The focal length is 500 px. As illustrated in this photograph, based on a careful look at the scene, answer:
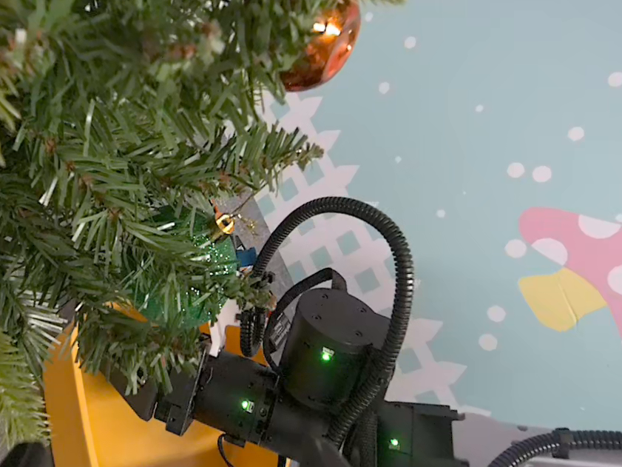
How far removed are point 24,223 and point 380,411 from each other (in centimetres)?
24.8

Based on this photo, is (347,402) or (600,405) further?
(600,405)

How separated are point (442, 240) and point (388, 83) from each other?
0.746ft

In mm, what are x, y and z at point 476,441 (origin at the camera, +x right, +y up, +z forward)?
(95, -121, 352)

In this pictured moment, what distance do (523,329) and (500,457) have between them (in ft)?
1.443

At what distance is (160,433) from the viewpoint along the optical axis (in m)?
0.437

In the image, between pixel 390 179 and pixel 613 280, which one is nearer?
pixel 613 280

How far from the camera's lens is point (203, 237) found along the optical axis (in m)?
0.201

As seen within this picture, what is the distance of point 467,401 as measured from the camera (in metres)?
0.773

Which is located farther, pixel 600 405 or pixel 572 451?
pixel 600 405

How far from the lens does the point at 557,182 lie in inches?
28.55

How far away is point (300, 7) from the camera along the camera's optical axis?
128 mm

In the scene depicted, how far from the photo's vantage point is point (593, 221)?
0.713 metres

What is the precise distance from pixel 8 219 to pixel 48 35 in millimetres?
109

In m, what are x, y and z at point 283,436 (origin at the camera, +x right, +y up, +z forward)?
(-0.022, -0.130, 0.350)

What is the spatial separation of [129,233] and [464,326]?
65.6 cm

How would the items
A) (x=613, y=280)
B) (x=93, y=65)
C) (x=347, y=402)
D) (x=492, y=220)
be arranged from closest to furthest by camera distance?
1. (x=93, y=65)
2. (x=347, y=402)
3. (x=613, y=280)
4. (x=492, y=220)

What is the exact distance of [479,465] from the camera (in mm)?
340

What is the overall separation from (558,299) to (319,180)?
34.4cm

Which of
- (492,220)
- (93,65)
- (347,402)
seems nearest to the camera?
(93,65)

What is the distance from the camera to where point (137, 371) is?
0.175 metres

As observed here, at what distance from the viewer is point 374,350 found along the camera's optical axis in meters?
0.327

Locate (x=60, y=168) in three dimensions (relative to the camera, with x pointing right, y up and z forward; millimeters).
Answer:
(-93, 23, 169)
